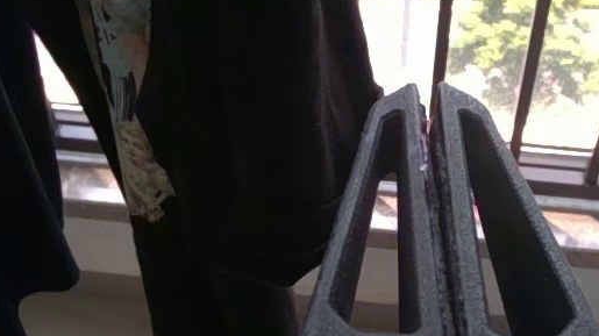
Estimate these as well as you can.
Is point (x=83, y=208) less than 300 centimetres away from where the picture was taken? yes
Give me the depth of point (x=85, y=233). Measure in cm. 128.7
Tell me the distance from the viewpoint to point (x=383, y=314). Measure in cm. 131.9
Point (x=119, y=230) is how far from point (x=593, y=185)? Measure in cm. 75.7
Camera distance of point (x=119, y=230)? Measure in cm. 126.9
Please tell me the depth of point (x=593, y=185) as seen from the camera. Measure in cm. 113.1
